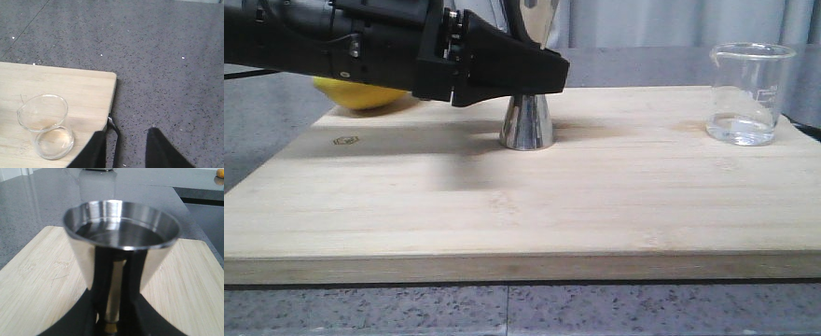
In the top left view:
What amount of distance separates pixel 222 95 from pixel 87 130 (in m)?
0.216

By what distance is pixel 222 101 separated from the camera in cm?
34.8

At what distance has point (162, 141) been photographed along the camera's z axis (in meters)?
0.096

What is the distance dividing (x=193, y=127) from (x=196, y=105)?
43 mm

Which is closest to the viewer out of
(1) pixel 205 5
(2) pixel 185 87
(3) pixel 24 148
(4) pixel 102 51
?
(3) pixel 24 148

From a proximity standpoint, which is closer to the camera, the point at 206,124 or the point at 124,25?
the point at 206,124

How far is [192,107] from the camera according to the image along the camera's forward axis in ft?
1.121

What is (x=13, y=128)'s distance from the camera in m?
0.304

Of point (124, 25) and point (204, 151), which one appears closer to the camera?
point (204, 151)

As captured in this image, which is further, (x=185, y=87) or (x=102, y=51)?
(x=102, y=51)

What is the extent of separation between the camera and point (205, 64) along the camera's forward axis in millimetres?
413

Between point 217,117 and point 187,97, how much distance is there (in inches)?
2.07

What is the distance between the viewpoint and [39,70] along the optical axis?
15.12 inches

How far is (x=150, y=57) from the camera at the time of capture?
0.432m

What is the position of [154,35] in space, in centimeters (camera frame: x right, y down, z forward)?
(9.0, -10.0, 48.3)

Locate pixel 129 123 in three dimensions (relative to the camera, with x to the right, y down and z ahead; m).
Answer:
(0.024, 0.055, 0.325)

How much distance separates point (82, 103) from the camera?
331 mm

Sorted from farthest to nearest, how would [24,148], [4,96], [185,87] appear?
[185,87], [4,96], [24,148]

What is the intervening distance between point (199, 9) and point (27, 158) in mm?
501

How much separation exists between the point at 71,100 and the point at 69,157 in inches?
3.44

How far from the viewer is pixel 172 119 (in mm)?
327

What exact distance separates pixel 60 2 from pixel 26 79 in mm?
301

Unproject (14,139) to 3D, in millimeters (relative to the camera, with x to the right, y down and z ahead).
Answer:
(-116, 66, 292)
